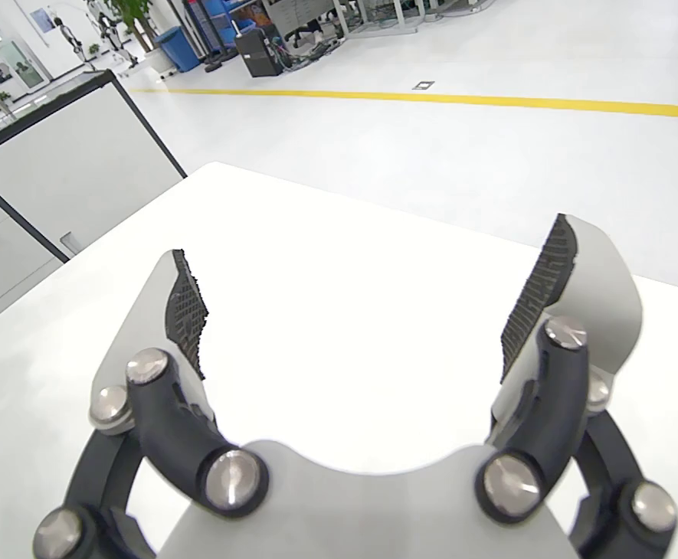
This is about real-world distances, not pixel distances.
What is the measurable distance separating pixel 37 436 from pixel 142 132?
2.514 feet

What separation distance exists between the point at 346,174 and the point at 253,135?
1081 millimetres

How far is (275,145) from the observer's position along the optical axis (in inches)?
91.83

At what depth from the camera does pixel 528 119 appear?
159.6 cm

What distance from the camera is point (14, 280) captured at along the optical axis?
0.90 metres

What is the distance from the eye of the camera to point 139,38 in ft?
15.31

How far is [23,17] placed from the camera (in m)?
4.85

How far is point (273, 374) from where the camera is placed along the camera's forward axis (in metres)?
0.40

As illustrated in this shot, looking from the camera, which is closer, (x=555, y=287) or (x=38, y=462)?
(x=555, y=287)

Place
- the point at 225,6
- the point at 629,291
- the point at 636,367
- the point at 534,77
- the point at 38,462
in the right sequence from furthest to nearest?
1. the point at 225,6
2. the point at 534,77
3. the point at 38,462
4. the point at 636,367
5. the point at 629,291

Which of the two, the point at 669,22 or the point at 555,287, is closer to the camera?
the point at 555,287

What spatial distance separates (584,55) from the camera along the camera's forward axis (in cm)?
179.1

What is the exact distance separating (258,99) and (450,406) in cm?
329.7

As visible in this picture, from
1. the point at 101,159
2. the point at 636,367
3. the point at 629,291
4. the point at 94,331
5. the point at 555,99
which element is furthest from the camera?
the point at 555,99

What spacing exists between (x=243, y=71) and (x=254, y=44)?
0.66m

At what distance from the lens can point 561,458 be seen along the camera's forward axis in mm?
64

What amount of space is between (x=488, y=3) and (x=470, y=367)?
12.506 feet

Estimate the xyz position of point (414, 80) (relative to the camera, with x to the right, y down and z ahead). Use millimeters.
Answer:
(484, -1338, 2296)

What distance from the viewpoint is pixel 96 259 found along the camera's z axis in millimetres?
708

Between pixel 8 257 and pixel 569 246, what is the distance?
3.705 feet

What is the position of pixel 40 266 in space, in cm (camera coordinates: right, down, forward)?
(-70.8, -3.3, 92.5)

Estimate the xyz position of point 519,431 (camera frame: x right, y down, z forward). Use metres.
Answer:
(0.033, 0.028, 0.067)

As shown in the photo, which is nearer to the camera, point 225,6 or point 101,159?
point 101,159
